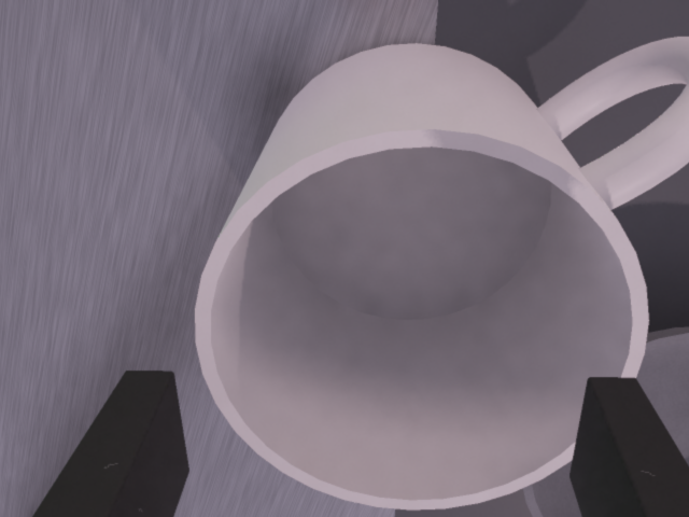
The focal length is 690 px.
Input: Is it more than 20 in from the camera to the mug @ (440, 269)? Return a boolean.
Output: False
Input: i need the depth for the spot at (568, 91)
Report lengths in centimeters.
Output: I'd say 16 cm.
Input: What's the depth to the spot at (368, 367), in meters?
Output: The spot at (368, 367) sits about 0.19 m away.
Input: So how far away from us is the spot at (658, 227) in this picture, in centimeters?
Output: Maybe 20 cm.
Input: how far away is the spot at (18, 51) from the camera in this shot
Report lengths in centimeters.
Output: 19 cm from the camera.
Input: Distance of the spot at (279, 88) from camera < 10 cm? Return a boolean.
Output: False
